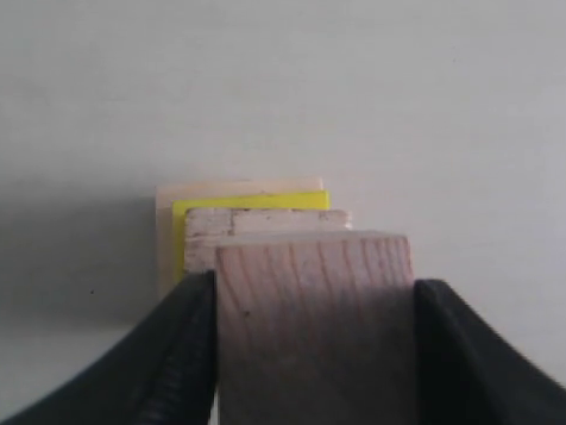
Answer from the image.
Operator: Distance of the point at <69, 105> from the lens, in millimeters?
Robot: 349 mm.
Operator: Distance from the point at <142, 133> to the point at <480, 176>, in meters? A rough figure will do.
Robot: 0.22 m.
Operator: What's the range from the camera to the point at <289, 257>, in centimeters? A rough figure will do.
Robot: 11 cm.
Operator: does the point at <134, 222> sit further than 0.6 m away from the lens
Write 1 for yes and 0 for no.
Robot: 0
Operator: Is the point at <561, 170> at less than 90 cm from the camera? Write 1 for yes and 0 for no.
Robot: 1
